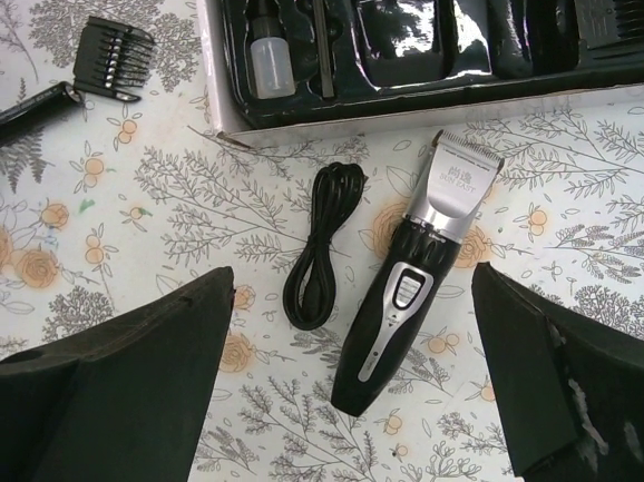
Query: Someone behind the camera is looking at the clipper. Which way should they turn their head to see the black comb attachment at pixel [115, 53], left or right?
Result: Left.
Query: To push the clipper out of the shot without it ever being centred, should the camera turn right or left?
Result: Left.
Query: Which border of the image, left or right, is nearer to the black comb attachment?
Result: Left.
